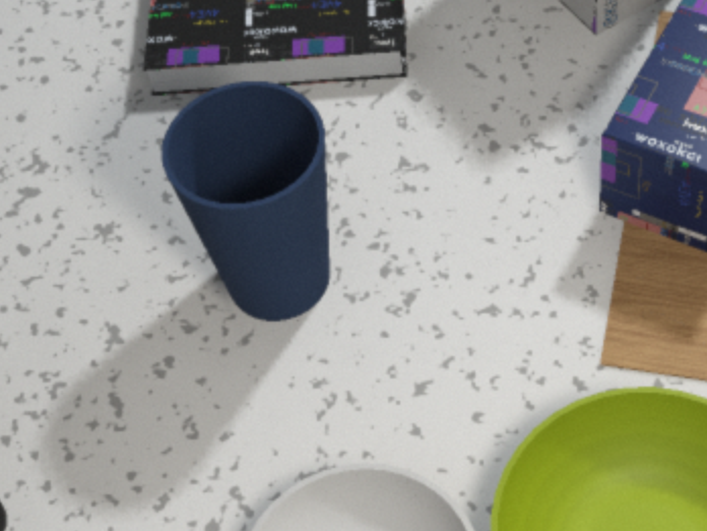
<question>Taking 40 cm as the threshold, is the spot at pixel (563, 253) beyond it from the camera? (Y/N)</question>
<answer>Y.</answer>
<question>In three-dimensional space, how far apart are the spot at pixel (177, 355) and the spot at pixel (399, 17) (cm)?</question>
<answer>24.1 cm.</answer>
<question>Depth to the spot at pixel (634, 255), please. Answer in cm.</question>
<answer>77.5 cm.</answer>
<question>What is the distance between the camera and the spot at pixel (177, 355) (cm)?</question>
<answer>77.5 cm.</answer>
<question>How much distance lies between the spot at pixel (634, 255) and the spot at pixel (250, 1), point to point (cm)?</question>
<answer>28.1 cm.</answer>
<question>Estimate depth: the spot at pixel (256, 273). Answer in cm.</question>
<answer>73.4 cm.</answer>
